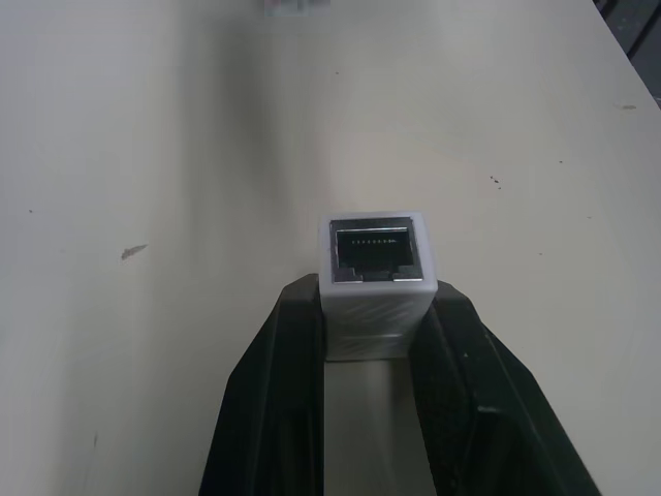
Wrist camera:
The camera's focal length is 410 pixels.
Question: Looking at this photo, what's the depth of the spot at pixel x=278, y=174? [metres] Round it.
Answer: 0.13 metres.

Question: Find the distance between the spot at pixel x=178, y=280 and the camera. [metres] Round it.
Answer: 0.11 metres or so.

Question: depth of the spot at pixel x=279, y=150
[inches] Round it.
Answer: Estimated at 5 inches.

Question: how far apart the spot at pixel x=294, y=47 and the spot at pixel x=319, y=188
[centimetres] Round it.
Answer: Around 7 centimetres.

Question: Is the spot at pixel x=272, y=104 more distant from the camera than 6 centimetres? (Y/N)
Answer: Y

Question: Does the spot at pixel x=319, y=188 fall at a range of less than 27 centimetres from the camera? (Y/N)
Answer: Y

